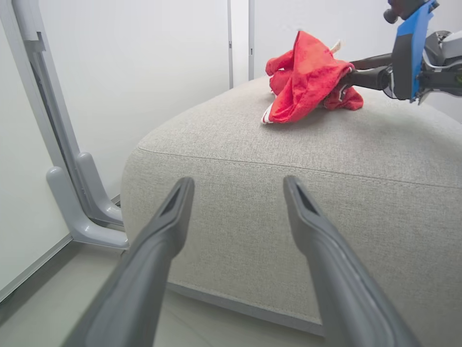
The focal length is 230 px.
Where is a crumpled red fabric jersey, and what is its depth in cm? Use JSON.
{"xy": [305, 77], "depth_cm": 29.6}
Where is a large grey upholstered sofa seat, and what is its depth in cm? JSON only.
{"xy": [370, 202], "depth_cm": 24.1}
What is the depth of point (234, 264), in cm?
31.3
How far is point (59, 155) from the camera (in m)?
0.49
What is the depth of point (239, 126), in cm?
33.8
